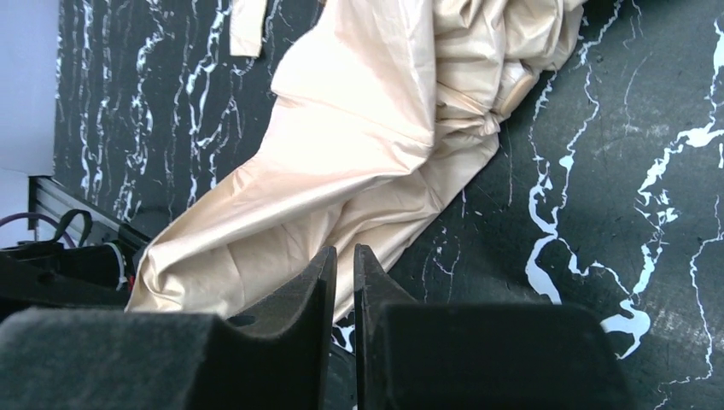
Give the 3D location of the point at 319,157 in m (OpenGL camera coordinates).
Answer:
(-0.023, 0.028, -0.203)

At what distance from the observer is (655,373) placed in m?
0.19

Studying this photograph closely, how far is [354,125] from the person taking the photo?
0.654 feet

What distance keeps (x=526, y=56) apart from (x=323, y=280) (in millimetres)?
137

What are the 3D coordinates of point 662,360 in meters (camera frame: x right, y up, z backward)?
(0.153, -0.078, -0.187)

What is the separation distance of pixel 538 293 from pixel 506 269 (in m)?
0.02

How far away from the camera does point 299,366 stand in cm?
7.1

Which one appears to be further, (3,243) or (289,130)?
(3,243)

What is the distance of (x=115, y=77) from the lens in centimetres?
47.1

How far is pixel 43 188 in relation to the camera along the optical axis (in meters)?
0.63

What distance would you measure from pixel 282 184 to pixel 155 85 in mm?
323

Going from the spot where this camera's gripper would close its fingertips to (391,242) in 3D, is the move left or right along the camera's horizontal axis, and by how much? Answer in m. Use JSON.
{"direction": "right", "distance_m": 0.027}

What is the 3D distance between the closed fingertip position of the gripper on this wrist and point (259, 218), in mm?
54

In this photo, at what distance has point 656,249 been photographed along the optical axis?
0.19m

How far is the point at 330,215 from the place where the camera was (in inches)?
8.58

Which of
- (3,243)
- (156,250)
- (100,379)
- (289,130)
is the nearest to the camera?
(100,379)

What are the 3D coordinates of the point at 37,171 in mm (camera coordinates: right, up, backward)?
(-562, 65, -632)

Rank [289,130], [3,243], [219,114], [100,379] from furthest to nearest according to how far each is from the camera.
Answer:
[3,243]
[219,114]
[289,130]
[100,379]

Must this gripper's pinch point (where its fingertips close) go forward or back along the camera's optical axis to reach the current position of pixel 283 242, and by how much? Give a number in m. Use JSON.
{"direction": "forward", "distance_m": 0.064}

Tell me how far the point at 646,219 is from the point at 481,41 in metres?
0.12

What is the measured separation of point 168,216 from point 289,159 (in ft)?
0.91

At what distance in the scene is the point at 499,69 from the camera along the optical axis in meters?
0.16

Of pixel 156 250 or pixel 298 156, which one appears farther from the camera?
pixel 298 156

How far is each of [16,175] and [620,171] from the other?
834 millimetres

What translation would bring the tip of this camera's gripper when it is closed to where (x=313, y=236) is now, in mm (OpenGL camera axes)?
(-21, 1, -71)

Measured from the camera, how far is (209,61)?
367mm

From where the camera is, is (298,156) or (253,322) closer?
(253,322)
